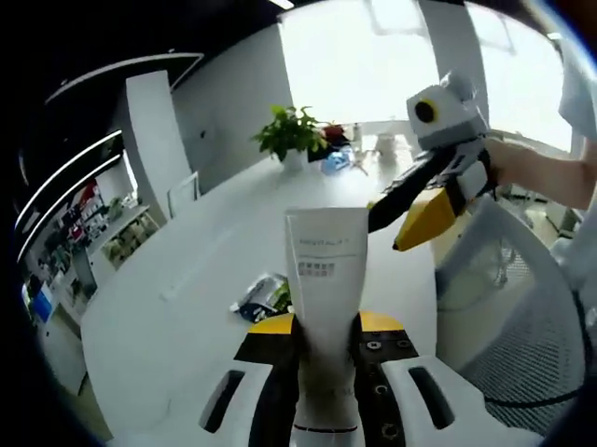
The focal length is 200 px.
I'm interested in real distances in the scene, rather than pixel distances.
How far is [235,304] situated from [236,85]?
2700 mm

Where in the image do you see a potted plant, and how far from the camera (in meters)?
(291, 135), 0.888 meters

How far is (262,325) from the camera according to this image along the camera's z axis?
3.54 inches

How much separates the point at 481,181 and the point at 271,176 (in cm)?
103.4

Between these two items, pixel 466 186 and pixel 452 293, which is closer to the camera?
pixel 466 186

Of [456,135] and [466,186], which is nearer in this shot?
[466,186]

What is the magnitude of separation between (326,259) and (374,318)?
4.2 centimetres

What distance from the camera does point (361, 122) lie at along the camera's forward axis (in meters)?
1.926

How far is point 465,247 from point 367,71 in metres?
2.221

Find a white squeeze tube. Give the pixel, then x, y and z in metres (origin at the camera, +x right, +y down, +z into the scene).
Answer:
[325,279], at (0.003, 0.023, 0.087)

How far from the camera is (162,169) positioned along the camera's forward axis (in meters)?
1.864

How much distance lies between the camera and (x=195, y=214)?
32.02 inches

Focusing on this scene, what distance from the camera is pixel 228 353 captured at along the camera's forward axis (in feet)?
0.826

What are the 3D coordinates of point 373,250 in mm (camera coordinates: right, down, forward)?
(114, 45, 397)

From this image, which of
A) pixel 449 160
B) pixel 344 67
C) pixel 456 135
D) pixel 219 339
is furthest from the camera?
pixel 344 67

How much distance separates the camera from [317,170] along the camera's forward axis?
3.073 feet

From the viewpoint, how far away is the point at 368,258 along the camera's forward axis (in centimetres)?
38.3

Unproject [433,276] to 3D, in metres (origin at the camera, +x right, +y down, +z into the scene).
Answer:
(0.206, 0.084, 0.305)

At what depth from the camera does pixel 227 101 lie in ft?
6.691

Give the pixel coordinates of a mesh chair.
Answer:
(522, 317)
